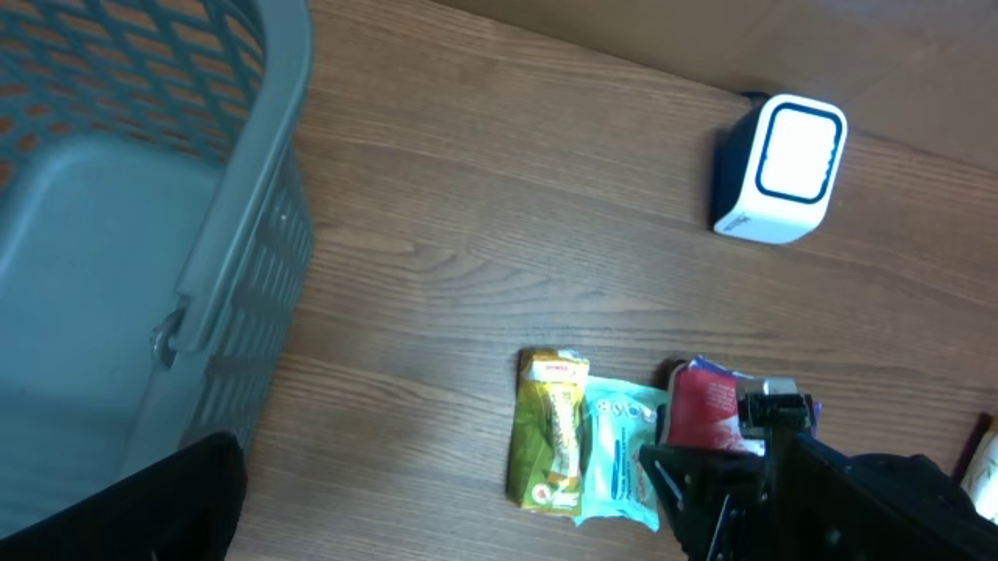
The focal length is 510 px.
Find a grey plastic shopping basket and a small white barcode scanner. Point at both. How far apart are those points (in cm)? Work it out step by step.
Grey plastic shopping basket: pixel (158, 223), depth ≈ 42.5 cm
Small white barcode scanner: pixel (782, 153), depth ≈ 46.3 cm
Gap across the image ≈ 55.3 cm
Depth gap = 46.3 − 42.5 = 3.8 cm
Total distance = √(gap across the image² + depth gap²) = √(55.3² + 3.8²) = 55.4 cm
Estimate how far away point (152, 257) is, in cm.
42.0
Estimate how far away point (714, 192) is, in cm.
52.7
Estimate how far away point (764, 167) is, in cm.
46.3
